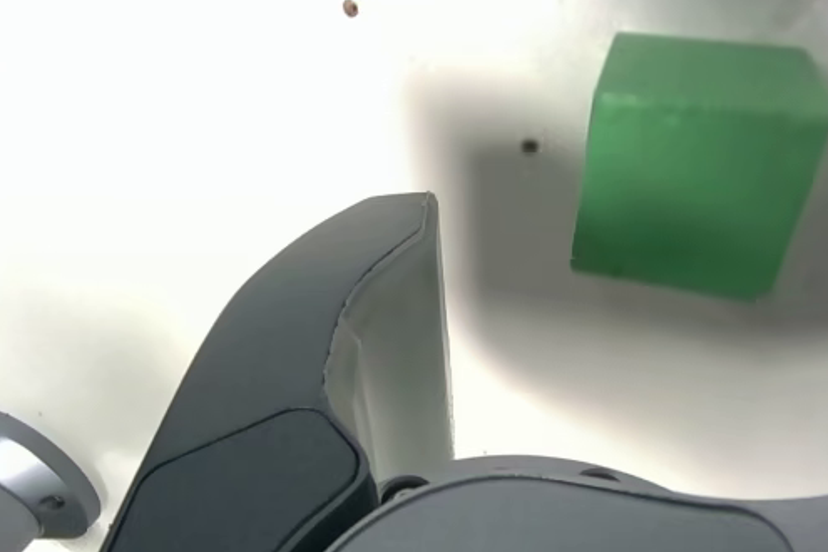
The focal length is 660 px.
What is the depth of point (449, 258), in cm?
20.4
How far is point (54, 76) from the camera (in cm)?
21.4
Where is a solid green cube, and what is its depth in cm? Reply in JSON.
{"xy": [708, 134], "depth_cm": 11.7}
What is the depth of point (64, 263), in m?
0.268
